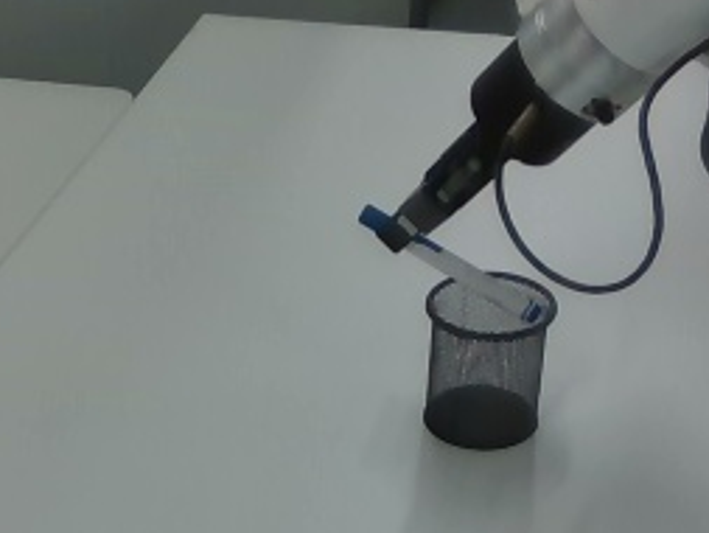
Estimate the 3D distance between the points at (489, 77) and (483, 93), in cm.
1.1
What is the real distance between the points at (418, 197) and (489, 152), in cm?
5.3
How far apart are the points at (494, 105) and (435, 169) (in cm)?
7.4
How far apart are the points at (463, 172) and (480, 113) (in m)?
0.04
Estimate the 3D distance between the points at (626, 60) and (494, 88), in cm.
9.2
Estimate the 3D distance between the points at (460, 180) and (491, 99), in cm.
5.5
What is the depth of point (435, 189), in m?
1.10
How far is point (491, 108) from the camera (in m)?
1.08
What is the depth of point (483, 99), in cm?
108.7
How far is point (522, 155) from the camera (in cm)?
108.9
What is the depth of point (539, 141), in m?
1.08
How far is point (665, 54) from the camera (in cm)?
101.1
